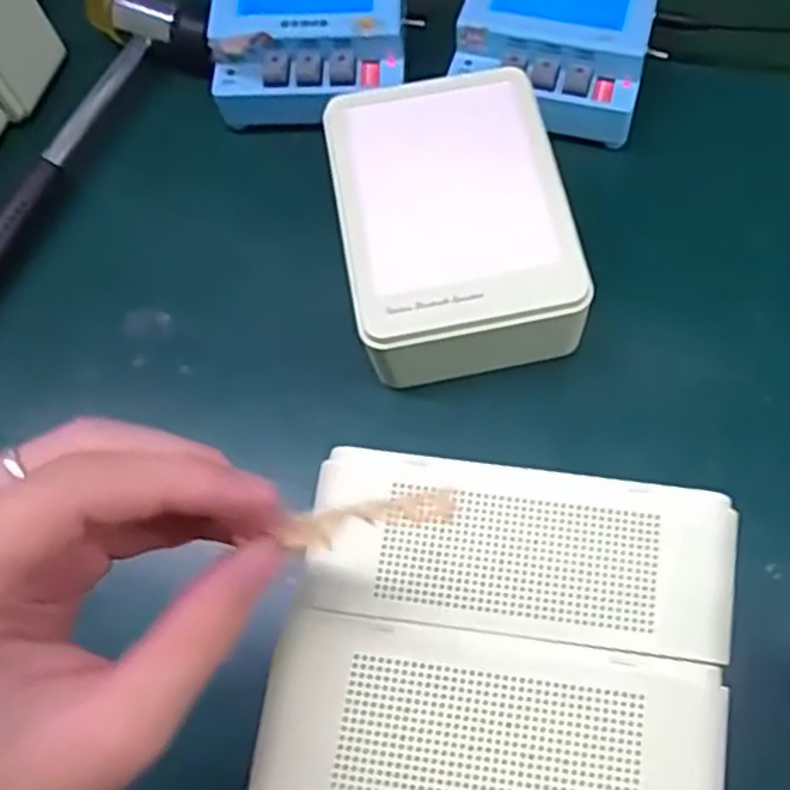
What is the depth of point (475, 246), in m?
0.358
